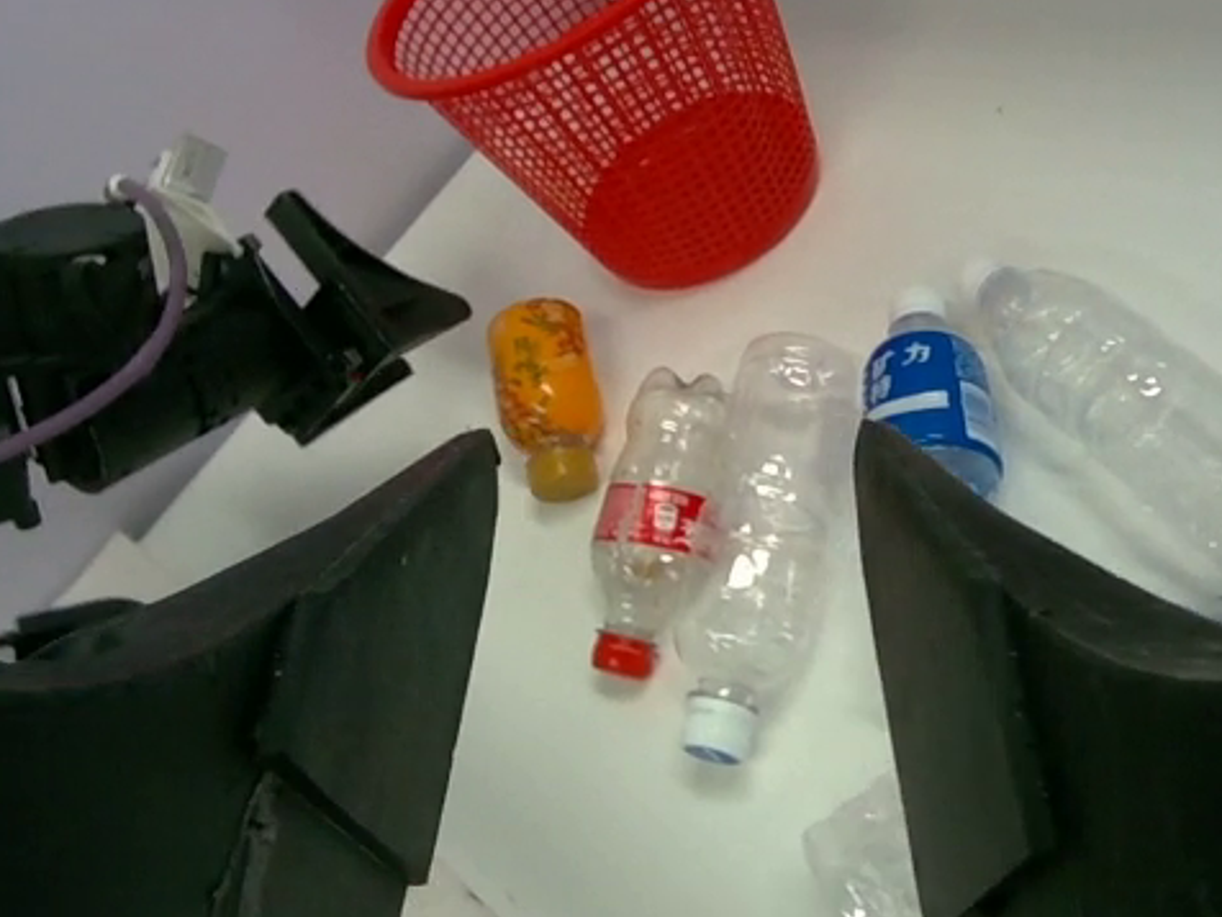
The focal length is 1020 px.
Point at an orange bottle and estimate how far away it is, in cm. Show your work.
Location: (548, 401)
Endpoints: (531, 302), (567, 499)
Apparent size = sqrt((567 - 531)^2 + (499 - 302)^2) = 200 px
Actual size ≈ 12.1 cm
Depth = focal length * actual size / apparent size = 1020 * 12.1 / 200 = 61.7 cm
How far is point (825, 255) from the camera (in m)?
0.636
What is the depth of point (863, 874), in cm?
40.5
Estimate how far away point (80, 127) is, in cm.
70.0
